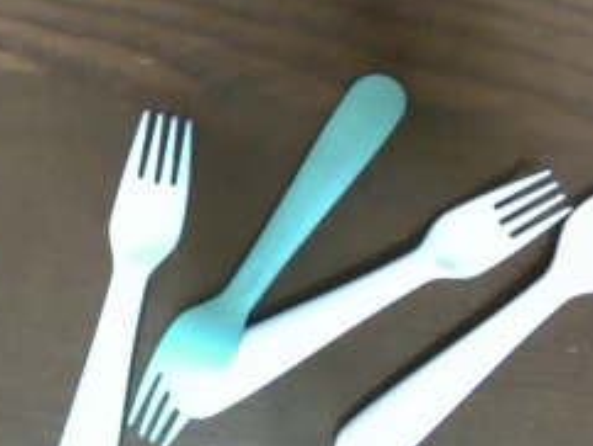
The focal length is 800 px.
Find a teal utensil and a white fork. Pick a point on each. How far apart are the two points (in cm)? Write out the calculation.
Teal utensil: at (195, 356), depth ≈ 28.4 cm
White fork: at (156, 178), depth ≈ 29.5 cm
Offset in the image plane ≈ 6.7 cm
Depth offset = 29.5 - 28.4 = 1.1 cm
Distance = √(offset in the image plane² + depth offset²) = √(6.7² + 1.1²) = 6.8 cm
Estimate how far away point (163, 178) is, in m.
0.29
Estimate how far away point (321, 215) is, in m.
0.30
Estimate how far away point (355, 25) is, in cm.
30.8
